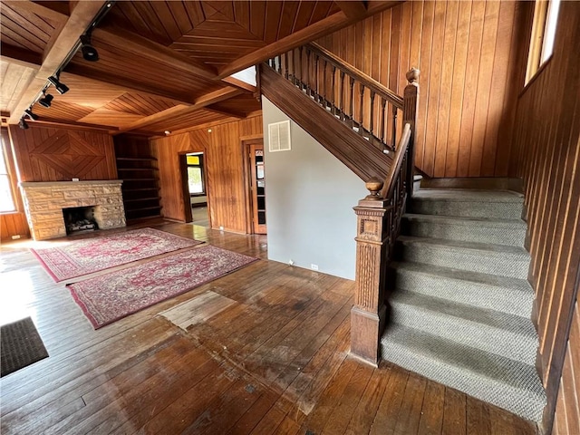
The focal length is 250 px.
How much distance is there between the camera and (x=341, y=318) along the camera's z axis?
2.42 metres

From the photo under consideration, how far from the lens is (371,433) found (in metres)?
1.35

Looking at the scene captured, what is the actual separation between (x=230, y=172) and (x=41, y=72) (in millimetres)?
3570

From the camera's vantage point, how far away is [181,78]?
351cm

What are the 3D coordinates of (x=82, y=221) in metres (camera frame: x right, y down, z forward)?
(-5.81, 0.11, 6.98)

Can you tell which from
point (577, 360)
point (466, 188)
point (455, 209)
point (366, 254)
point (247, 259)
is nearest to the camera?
point (577, 360)

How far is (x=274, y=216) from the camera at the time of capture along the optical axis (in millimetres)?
3945

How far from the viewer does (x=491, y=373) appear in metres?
1.50

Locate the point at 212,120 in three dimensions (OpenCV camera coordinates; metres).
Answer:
(-1.87, -2.32, 5.99)

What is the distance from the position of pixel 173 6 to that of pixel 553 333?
337cm

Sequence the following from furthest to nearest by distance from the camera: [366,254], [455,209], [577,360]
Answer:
[455,209] → [366,254] → [577,360]

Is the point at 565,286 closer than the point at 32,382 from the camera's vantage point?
Yes

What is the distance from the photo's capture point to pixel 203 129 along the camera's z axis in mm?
6566

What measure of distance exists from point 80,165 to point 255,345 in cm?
751

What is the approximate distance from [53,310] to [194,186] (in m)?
9.48

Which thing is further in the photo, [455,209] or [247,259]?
[247,259]

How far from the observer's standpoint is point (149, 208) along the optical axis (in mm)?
8453

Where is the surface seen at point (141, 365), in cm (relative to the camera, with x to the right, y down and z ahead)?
(-112, 112, 189)

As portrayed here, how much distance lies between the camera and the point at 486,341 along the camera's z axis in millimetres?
1649

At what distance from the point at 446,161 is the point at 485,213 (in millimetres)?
1353

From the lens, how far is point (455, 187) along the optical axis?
133 inches

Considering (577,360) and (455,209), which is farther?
(455,209)

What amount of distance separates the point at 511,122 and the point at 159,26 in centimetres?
393
